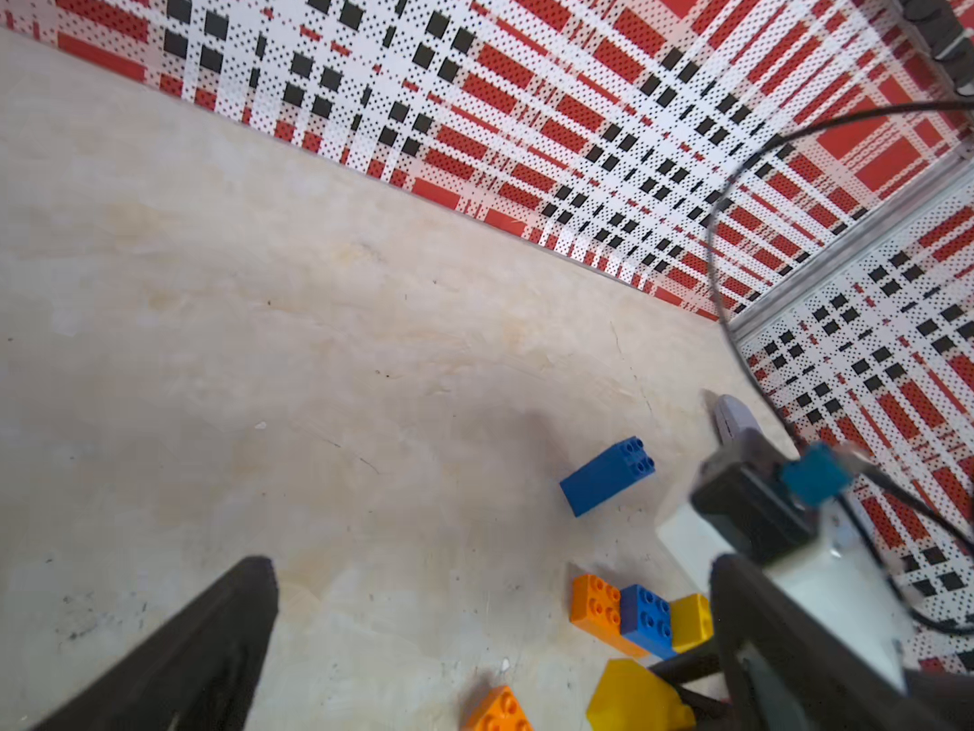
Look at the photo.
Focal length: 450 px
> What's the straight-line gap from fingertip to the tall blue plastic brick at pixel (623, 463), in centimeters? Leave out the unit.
30.2
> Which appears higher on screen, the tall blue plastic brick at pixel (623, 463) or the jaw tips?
the tall blue plastic brick at pixel (623, 463)
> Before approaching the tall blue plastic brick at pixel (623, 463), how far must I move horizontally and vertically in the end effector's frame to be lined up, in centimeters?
right by 11.0 and down by 17.6
